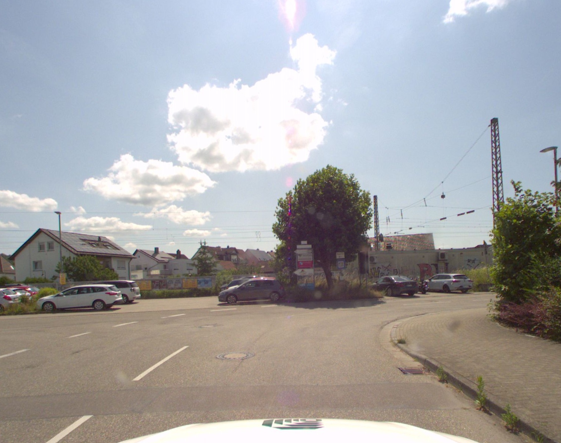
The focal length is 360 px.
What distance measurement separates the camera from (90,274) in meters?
47.8

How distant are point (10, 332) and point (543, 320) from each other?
17111 millimetres

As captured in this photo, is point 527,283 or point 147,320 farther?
point 147,320

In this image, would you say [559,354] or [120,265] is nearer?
[559,354]

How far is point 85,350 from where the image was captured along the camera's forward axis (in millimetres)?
8977

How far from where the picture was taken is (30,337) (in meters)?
11.9

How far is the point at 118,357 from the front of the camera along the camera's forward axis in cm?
774

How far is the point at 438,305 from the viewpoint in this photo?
1840 cm

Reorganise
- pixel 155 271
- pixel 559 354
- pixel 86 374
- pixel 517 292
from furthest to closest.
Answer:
pixel 155 271 > pixel 517 292 > pixel 86 374 > pixel 559 354

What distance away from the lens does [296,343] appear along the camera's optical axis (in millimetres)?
8483

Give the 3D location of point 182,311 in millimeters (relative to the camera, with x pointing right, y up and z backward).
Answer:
(-5309, -4831, -19255)

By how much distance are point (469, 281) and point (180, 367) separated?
80.4ft

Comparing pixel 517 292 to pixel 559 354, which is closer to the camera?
pixel 559 354

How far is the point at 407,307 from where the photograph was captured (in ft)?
58.2

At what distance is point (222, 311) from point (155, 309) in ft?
15.0

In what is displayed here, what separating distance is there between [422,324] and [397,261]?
21751 mm

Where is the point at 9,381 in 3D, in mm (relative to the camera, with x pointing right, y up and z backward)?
(-4745, -2777, -6106)

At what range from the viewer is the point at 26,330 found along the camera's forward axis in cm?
1451

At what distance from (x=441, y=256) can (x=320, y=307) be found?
17701mm

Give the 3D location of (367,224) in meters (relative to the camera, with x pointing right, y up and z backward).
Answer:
(5.71, -0.26, -24.09)

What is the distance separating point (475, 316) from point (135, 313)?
16285mm

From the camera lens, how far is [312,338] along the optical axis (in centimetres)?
922

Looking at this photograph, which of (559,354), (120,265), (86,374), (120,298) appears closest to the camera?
(559,354)
